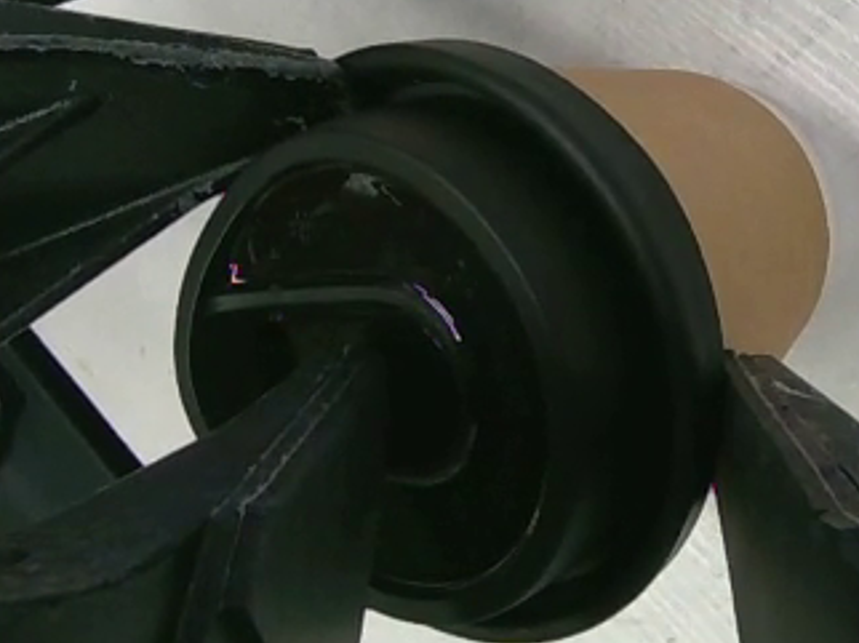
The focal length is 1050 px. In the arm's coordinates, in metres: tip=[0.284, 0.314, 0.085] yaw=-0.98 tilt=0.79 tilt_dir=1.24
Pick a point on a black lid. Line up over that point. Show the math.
Black lid: at (513, 316)
Spot straight below the gripper: (536, 333)
Offset right in the image ~ 0.010 m (as if seen from straight overhead; perspective puts the point's pixel left of the landing spot)
Offset up in the image ~ 0.013 m
Image right, in the arm's axes = (cos(yaw), sin(yaw)) = (cos(-0.98), sin(-0.98)) = (0.557, -0.830)
Image up, in the arm's axes = (-sin(yaw), cos(yaw)) = (0.830, 0.557)
Move = offset right * image right + offset up * image up = 0.010 * (0.557, -0.830) + 0.013 * (0.830, 0.557) = (0.016, -0.001) m
Goal = tip + move = (0.284, 0.314) + (0.016, -0.001) = (0.300, 0.313) m
Distance to move = sqrt(0.016**2 + (-0.001)**2) = 0.016 m
Lined up to begin with (within 0.02 m)? 0.016 < 0.02, so yes
